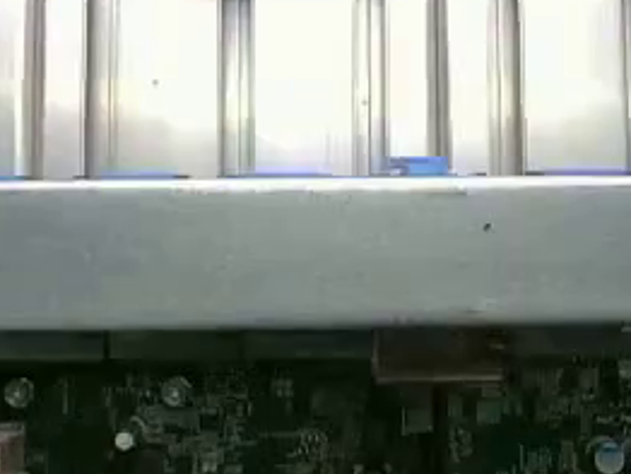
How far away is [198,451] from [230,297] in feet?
0.518

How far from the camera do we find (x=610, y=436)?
0.250m

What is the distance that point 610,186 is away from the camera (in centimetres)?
10.6

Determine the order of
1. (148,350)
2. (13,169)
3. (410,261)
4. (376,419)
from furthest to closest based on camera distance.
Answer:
(13,169), (376,419), (148,350), (410,261)

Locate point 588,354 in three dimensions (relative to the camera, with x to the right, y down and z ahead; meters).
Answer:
(0.044, 0.019, 0.149)

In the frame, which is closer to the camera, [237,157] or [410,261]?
[410,261]

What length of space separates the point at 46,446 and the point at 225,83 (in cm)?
11.5

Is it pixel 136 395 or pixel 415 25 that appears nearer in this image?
pixel 136 395

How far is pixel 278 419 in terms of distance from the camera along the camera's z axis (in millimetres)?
254

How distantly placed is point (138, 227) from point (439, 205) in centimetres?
3.4

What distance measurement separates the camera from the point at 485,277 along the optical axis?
0.105 metres

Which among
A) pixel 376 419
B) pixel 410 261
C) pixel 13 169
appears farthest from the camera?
pixel 13 169

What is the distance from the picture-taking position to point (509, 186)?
106mm

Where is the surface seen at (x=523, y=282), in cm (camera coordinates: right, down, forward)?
(2.3, 0.5, 10.5)

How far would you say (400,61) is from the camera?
0.282 meters

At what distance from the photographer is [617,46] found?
0.279 m

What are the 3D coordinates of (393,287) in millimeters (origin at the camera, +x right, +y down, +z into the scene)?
(9, 6, 105)

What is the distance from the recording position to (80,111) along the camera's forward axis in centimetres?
28.3

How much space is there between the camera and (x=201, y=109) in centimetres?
28.2

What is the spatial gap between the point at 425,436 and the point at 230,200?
161 mm

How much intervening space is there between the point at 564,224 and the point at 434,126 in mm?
176

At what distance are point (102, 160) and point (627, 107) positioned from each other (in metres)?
0.156

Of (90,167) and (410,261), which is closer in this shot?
(410,261)
